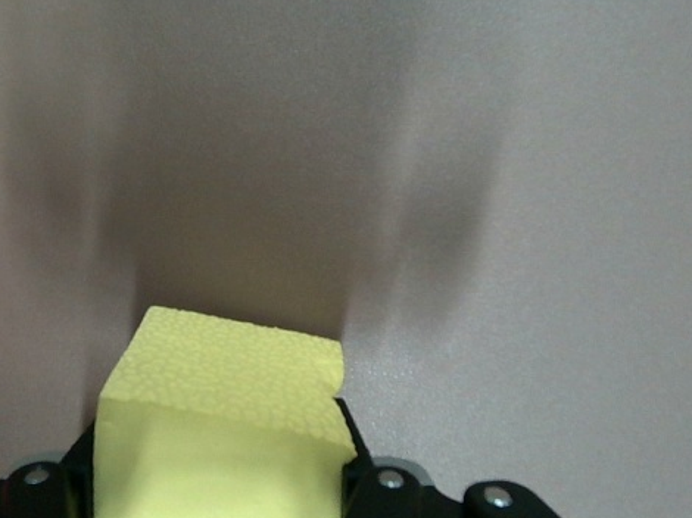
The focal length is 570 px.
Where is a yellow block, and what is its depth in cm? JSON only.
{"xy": [224, 446], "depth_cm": 12.3}
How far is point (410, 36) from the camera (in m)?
0.157
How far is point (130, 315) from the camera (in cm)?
18.5
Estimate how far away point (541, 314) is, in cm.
16.7
